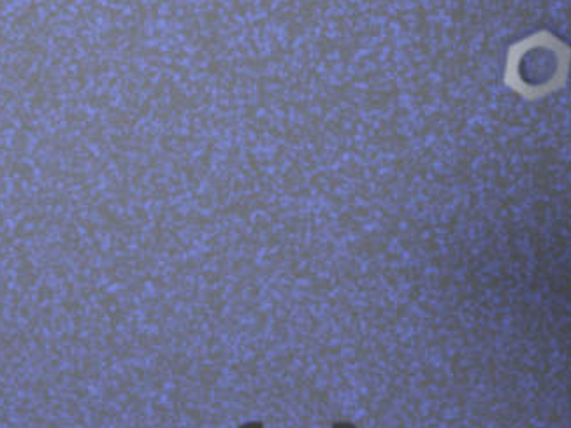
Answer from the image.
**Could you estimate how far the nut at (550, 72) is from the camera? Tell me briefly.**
About 22.0 centimeters.

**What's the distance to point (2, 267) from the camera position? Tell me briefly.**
Looks like 25.6 centimeters.

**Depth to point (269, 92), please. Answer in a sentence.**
I'd say 23.0 centimeters.

